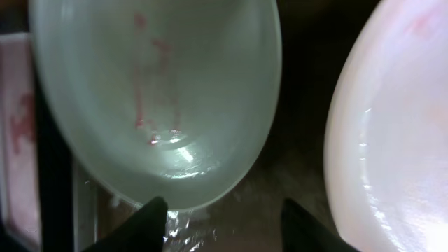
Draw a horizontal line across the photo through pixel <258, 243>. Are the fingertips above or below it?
above

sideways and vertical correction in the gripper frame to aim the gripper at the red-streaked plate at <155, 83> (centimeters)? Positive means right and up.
[-5.2, 2.8]

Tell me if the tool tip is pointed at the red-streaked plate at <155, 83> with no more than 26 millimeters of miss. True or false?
false

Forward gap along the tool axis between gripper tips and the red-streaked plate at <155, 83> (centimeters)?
9.9

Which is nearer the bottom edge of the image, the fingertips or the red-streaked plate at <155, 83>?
the fingertips

